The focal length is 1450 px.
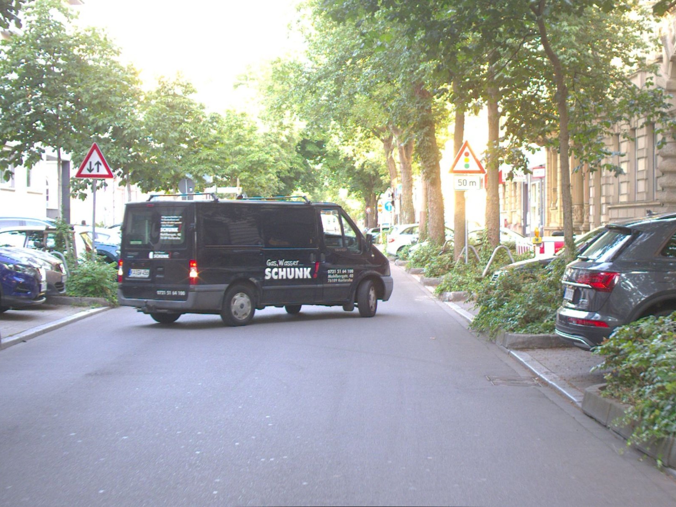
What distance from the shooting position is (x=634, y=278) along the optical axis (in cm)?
1346

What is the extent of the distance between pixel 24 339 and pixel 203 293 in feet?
9.68

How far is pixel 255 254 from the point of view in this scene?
2241cm

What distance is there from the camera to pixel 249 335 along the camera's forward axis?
68.1 ft

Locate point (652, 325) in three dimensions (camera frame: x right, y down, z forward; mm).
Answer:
(2527, 577, 11594)

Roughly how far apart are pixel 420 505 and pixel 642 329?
3897mm

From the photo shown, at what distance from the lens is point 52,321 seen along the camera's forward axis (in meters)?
23.2

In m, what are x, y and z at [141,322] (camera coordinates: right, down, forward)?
(-3.25, 1.13, 23.96)

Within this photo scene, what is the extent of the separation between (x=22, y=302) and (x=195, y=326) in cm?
278

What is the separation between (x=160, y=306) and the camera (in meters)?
22.4

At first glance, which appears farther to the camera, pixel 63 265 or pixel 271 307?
pixel 63 265

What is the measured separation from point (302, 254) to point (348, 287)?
1269 millimetres

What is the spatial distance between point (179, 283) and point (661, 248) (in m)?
10.3

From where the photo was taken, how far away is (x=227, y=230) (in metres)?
22.0

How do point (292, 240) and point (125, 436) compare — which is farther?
point (292, 240)

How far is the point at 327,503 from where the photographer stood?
824cm

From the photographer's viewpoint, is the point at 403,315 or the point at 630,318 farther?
the point at 403,315

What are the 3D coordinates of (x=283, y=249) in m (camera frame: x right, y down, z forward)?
(-0.85, -0.06, 22.73)

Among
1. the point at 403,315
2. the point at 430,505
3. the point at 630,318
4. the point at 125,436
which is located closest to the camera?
the point at 430,505

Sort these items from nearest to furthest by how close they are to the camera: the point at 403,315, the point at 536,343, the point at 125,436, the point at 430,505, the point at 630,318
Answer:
the point at 430,505
the point at 125,436
the point at 630,318
the point at 536,343
the point at 403,315

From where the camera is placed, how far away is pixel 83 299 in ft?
91.0

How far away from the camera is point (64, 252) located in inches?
1109

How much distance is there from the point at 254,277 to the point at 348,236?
258cm
